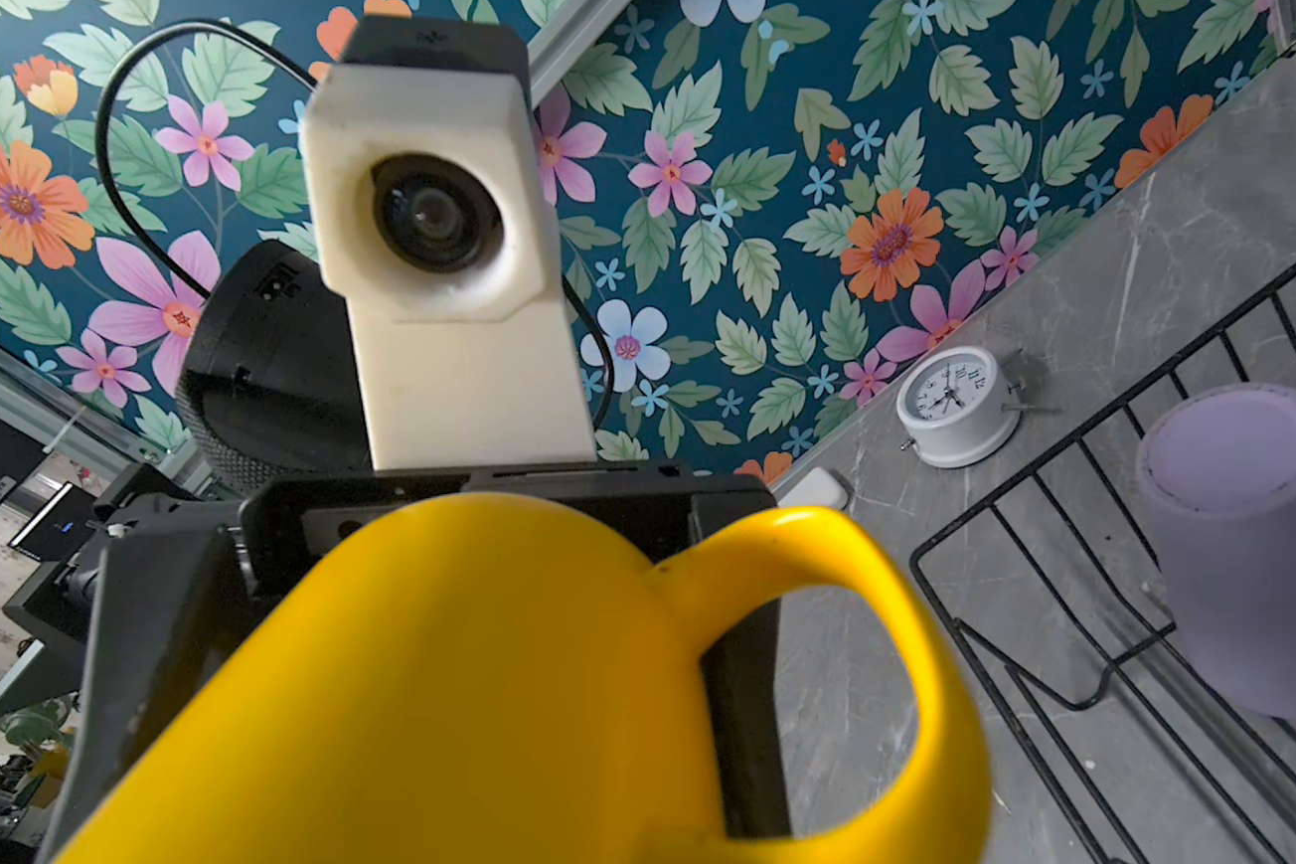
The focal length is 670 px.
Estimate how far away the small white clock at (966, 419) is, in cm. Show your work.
Actual size: about 9.3 cm
Opposite edges: (934, 354), (985, 457)
Apparent size = sqrt((985 - 934)^2 + (457 - 354)^2) = 115 px
Distance from the camera = focal length * actual size / apparent size = 670 * 9.3 / 115 = 54.2 cm
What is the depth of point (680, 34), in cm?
53.2
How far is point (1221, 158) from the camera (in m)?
0.53
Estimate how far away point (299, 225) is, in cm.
55.2
